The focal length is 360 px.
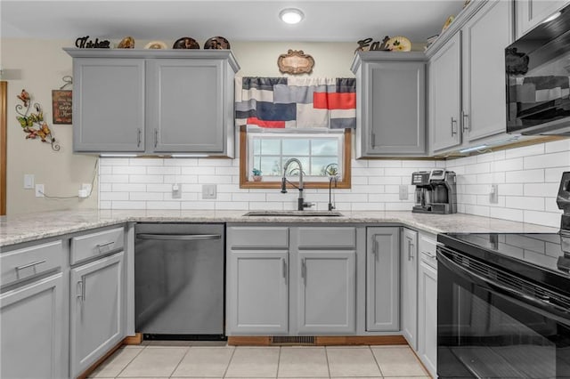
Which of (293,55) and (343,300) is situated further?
(293,55)

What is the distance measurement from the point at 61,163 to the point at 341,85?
8.24ft

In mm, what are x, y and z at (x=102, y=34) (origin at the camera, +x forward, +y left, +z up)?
(3078, 1555, 1327)

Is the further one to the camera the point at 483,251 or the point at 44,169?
the point at 44,169

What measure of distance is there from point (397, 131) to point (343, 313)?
145cm

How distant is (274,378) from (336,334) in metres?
0.57

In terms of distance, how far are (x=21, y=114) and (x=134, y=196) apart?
3.86 feet

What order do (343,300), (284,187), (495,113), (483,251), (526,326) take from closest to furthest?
(526,326) < (483,251) < (495,113) < (343,300) < (284,187)

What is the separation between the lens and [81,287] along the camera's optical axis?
1937 millimetres

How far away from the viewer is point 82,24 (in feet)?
9.50

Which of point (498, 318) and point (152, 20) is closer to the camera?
point (498, 318)

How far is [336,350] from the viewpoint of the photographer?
8.14 ft

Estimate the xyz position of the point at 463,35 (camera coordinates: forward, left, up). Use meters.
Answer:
(2.22, -1.10, 0.95)

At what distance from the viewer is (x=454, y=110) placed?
2.34 metres

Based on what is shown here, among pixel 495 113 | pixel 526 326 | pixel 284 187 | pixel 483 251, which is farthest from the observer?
pixel 284 187

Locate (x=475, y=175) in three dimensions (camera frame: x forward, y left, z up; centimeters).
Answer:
(267, -141, 10)

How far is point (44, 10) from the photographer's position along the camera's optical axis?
269 centimetres

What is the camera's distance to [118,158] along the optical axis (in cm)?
313

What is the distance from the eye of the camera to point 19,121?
3074mm

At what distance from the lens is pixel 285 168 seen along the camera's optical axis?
10.4 ft

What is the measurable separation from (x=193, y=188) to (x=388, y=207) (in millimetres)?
1705

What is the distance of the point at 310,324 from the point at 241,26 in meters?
2.36

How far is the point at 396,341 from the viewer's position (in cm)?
254
